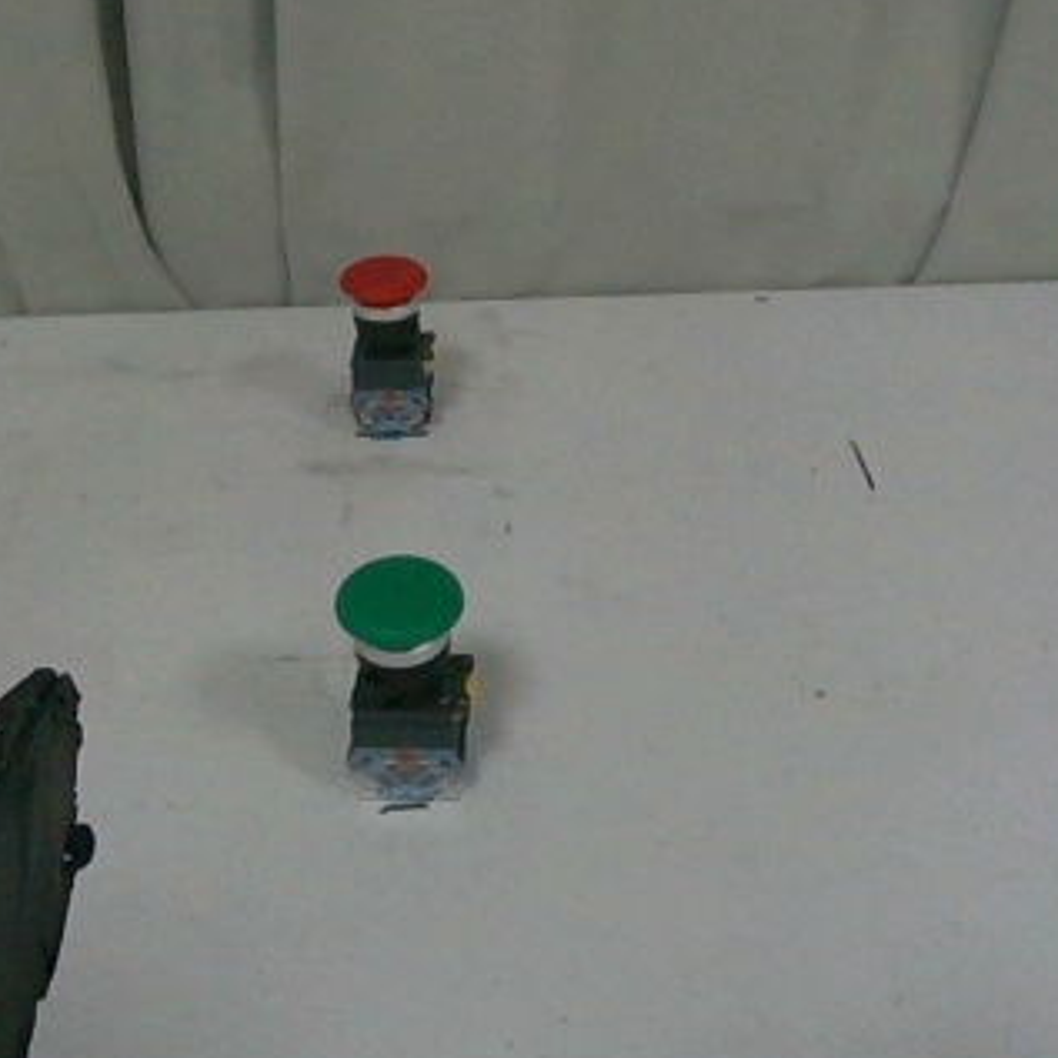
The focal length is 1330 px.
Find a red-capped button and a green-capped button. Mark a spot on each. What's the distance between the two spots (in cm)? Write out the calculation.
Red-capped button: pixel (382, 278), depth ≈ 58.1 cm
Green-capped button: pixel (398, 602), depth ≈ 39.2 cm
Difference in the image plane ≈ 11.1 cm
Depth difference = 58.1 − 39.2 = 18.9 cm
Total distance = √(difference in the image plane² + depth difference²) = √(11.1² + 18.9²) = 21.9 cm
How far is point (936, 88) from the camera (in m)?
0.636
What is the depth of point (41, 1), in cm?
59.5
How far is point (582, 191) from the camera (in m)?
0.670
